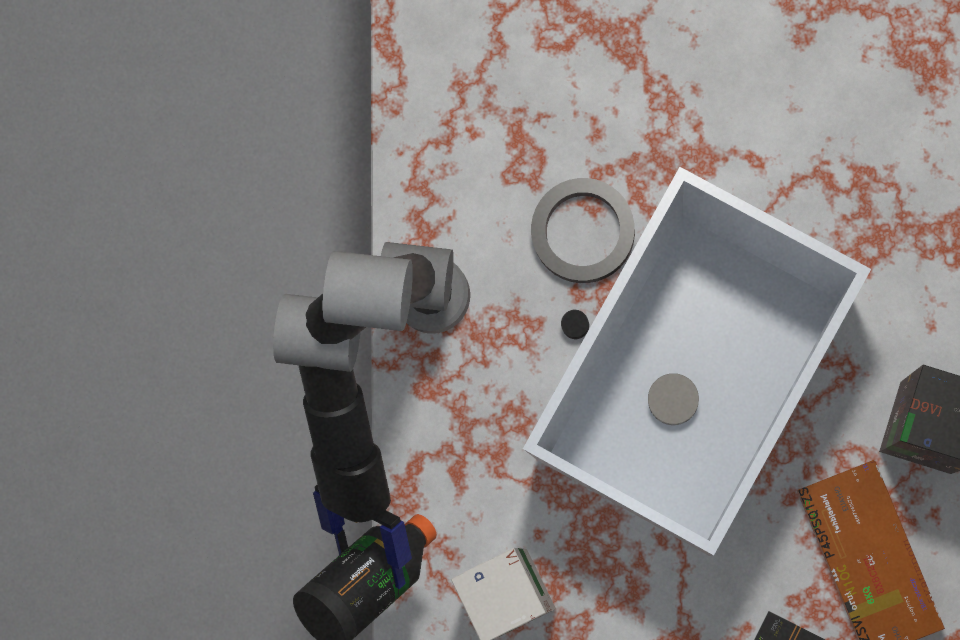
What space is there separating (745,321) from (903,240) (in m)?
0.180

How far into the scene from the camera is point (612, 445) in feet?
7.522

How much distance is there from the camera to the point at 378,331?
7.638 ft

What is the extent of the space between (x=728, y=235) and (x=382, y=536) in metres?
0.498

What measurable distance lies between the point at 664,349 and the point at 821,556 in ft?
0.856

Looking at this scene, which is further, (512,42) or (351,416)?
(512,42)

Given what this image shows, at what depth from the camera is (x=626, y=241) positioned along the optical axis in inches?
90.26

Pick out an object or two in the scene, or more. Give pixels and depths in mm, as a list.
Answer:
- box (870, 556): 2237 mm
- cylinder (673, 399): 2272 mm

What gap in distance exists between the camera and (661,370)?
2.297 metres

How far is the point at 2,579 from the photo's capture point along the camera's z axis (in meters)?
2.985

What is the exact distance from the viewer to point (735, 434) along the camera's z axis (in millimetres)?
2284

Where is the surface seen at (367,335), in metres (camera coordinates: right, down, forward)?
(-0.149, 0.020, 2.980)

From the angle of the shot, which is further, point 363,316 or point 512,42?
point 512,42

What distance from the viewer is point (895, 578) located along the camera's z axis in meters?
2.232

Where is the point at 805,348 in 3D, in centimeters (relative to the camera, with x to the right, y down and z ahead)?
(33.0, 2.9, 228.7)

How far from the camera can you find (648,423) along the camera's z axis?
90.24 inches

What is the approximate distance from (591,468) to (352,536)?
73.0cm
